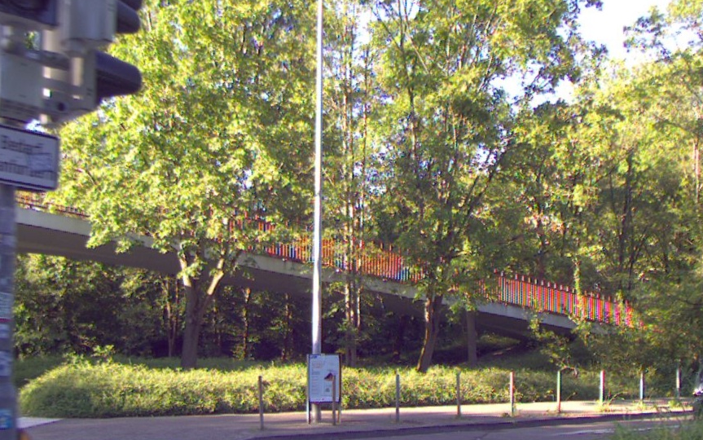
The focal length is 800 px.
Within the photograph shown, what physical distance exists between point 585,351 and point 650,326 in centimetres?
389

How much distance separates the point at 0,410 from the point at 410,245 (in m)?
10.1

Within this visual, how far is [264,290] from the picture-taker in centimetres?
3094

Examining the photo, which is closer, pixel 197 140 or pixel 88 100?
pixel 88 100

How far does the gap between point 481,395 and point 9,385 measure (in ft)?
38.2

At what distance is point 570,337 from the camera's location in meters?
31.1

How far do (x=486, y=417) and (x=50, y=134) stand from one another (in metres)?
13.9

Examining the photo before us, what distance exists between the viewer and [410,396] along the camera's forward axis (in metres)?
19.0

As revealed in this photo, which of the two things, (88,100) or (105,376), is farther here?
(105,376)

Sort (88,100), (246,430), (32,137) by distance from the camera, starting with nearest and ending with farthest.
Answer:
(32,137), (88,100), (246,430)

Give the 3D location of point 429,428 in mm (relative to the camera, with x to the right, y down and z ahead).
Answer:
(1430, 3663, 14510)

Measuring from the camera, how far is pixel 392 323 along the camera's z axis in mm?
39431

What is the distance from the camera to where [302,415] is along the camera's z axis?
48.4 ft

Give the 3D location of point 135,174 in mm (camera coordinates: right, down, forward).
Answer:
(-5042, -1014, 18635)

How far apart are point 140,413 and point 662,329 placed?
18.3 metres

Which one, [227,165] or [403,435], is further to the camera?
[227,165]

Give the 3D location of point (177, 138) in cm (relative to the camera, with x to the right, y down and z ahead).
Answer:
(-361, -158, 1662)

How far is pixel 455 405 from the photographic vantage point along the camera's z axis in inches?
647

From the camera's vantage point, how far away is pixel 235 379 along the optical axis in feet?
55.6

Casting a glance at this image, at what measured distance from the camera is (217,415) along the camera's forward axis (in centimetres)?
1457

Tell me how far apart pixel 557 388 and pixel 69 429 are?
561 inches

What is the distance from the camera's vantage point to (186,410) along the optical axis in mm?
15394

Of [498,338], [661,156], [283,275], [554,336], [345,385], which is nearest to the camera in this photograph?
[345,385]
